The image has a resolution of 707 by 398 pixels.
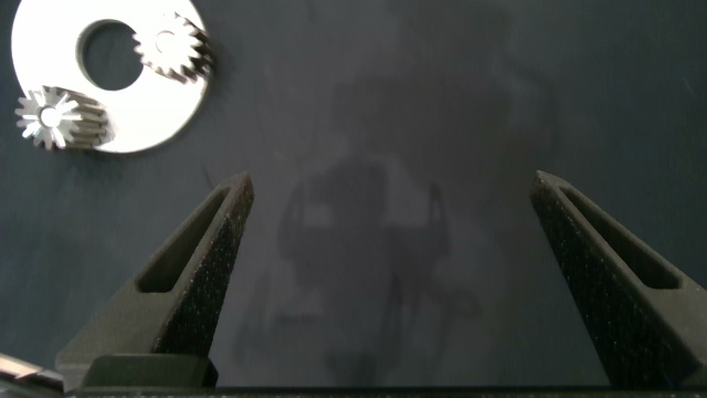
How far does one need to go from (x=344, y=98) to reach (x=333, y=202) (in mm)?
80

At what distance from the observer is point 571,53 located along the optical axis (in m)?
0.274

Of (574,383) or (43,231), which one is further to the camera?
(574,383)

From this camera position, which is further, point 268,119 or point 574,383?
point 574,383

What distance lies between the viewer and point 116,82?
26.6 centimetres

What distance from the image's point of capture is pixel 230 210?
4.08 inches

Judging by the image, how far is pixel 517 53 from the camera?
273 mm

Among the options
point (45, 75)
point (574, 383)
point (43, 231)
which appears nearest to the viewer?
point (45, 75)

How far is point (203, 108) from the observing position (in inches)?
10.69

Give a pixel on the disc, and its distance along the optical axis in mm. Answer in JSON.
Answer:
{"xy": [137, 116], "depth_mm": 263}

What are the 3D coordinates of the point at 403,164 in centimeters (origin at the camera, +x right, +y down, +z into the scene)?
(3.5, -2.7, 27.9)

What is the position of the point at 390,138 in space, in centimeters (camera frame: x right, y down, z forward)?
(2.5, -4.7, 27.7)

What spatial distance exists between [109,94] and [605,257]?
1.024ft

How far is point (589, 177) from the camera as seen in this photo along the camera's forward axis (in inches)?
11.14

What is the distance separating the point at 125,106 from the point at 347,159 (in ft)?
0.551

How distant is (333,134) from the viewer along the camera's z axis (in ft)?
0.904

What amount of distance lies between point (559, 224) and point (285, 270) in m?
0.219

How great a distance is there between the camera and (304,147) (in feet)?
0.905
